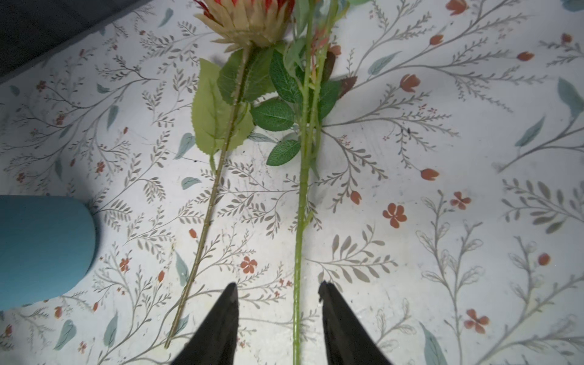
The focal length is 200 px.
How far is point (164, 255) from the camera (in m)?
0.20
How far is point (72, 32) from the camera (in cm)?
32.4
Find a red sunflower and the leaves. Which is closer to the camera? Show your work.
Red sunflower: at (246, 22), depth ≈ 15.9 cm
Leaves: at (274, 115), depth ≈ 18.9 cm
Comparison: 15.9 < 18.9
Closer: red sunflower
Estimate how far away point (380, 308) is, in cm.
15.2
